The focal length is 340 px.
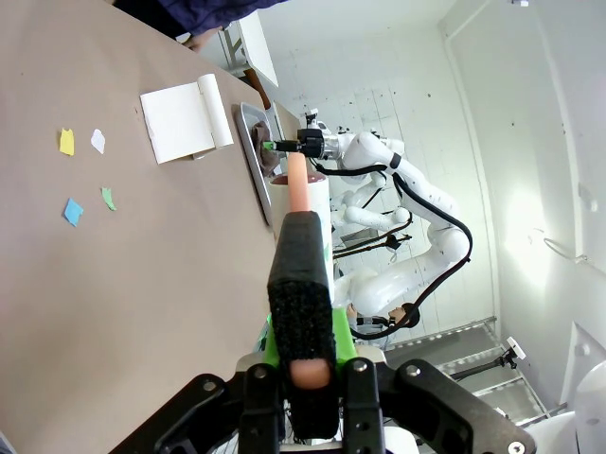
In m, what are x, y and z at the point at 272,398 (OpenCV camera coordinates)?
(-0.011, 0.045, 0.092)

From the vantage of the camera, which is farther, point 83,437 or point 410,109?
point 410,109

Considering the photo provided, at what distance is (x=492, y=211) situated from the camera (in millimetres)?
3607

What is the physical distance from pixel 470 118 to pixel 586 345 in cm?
275.4

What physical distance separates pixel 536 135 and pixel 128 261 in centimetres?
295.7

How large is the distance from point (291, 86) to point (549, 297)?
3.833 m

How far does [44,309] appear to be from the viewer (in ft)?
0.677

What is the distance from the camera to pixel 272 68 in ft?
5.544

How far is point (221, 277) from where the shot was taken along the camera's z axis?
55.4 cm

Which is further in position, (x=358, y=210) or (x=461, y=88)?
(x=461, y=88)

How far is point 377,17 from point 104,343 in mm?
4193

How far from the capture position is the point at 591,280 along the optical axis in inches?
74.44

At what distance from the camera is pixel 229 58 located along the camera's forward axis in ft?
4.996

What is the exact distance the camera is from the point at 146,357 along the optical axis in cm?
32.0

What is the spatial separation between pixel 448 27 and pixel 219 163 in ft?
12.766

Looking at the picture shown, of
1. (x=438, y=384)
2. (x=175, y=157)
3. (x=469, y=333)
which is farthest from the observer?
(x=469, y=333)

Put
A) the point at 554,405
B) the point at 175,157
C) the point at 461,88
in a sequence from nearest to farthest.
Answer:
the point at 175,157 < the point at 554,405 < the point at 461,88

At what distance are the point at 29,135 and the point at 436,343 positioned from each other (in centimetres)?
472.6

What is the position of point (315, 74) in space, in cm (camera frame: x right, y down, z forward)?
(8.0, -217.5, 398.4)

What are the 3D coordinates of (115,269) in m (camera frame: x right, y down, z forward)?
(-0.196, 0.024, 0.308)

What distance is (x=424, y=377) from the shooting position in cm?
9.7

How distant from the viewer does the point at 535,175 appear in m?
2.456

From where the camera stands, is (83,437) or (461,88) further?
(461,88)
